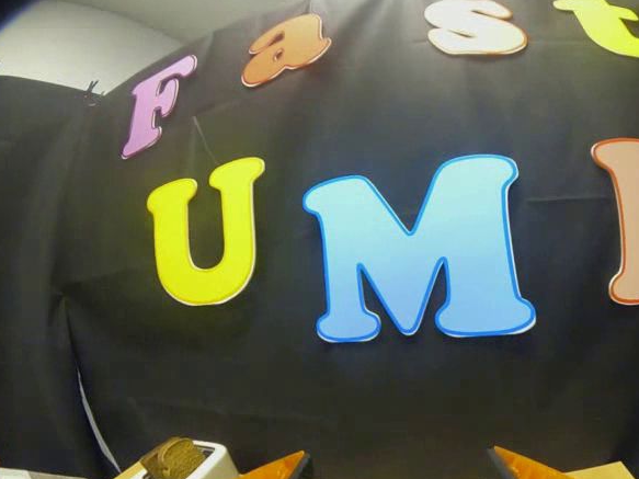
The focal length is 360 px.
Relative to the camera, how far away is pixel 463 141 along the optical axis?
0.490m

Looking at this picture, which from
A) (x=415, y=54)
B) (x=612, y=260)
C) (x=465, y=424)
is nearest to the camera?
(x=612, y=260)

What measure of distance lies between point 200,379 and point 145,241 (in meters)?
0.350

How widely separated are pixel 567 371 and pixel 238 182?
0.664 metres

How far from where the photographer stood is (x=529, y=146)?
446mm

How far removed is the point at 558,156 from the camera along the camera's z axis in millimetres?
426

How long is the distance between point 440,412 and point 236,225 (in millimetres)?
502

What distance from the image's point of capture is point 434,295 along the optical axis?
1.548ft

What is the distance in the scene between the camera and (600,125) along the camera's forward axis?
403 mm

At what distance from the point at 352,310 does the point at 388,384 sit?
5.66 inches

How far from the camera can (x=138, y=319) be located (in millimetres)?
700

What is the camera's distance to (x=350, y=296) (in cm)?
52.6

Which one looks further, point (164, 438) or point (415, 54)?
point (164, 438)

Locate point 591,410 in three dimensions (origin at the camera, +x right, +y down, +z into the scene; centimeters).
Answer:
(42.0, 28.9, 36.1)

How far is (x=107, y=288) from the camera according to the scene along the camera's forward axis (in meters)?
0.746

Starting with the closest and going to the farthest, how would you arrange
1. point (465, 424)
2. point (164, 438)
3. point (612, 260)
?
point (612, 260), point (465, 424), point (164, 438)

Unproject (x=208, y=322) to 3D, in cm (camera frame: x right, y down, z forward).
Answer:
(-21.6, 16.8, 63.0)

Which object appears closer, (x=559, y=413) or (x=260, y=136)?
(x=559, y=413)

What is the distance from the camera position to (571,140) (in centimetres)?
42.0

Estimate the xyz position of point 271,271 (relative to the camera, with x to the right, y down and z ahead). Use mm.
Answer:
(-82, 59, 590)

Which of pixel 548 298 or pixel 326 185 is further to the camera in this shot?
pixel 326 185

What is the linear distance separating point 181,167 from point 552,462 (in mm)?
968

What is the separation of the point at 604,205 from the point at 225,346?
2.281 ft
